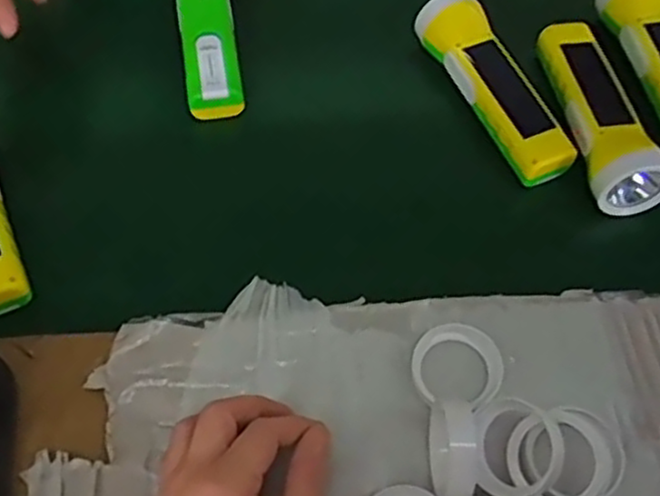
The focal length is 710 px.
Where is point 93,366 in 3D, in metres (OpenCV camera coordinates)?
(-0.144, 0.072, 0.433)

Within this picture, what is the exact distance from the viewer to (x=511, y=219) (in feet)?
1.809

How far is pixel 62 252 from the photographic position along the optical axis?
54.0 centimetres

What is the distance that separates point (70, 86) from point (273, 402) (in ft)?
1.417

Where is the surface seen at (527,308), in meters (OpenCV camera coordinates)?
(0.127, 0.039, 0.454)

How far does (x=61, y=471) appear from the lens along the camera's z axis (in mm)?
402

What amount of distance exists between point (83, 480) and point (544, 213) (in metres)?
0.359

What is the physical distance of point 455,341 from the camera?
1.438 feet

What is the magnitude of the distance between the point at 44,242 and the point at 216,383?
0.662 ft

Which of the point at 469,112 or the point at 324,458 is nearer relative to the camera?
the point at 324,458

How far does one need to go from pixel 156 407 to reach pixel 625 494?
27.1cm

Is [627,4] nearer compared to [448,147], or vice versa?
[448,147]

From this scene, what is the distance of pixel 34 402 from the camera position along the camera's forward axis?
0.427 meters

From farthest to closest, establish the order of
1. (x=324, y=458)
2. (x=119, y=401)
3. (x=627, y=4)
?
(x=627, y=4) → (x=119, y=401) → (x=324, y=458)

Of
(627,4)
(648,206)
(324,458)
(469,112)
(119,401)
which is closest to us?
(324,458)

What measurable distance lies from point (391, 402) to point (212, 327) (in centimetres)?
12.1

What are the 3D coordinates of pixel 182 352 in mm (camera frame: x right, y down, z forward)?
(-92, 65, 440)

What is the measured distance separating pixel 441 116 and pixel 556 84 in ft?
0.288

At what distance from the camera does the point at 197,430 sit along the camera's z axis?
14.91 inches

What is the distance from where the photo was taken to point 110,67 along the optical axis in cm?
66.6

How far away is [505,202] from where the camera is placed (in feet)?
1.783

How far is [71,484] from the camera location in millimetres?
397
